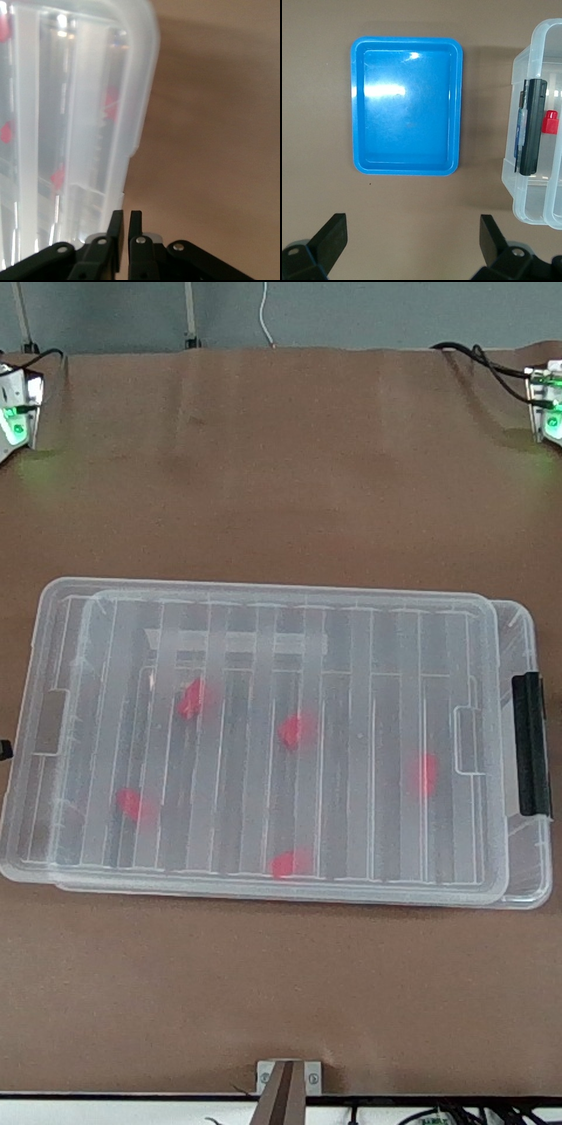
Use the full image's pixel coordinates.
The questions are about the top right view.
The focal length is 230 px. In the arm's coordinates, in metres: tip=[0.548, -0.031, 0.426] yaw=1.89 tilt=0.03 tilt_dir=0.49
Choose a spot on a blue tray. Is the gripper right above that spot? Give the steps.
Blue tray: pixel (407, 105)
Going straight down, the gripper lands at: (422, 147)
Error right in the picture ≈ -0.037 m
Error up in the picture ≈ 0.108 m
Picture right, in the arm's axes = (cos(yaw), sin(yaw)) = (cos(1.89), sin(1.89)) = (-0.314, 0.949)
Picture up, in the arm's axes = (-sin(yaw), cos(yaw)) = (-0.949, -0.314)
Move = error right · picture right + error up · picture up = -0.037 · (-0.314, 0.949) + 0.108 · (-0.949, -0.314) = (-0.091, -0.069) m
New position = tip + move = (0.548, -0.031) + (-0.091, -0.069) = (0.457, -0.100) m
Distance to move = √((-0.091)² + (-0.069)²) = 0.114 m
Lined up (within 0.02 m)? 0.114 ≥ 0.02, so no
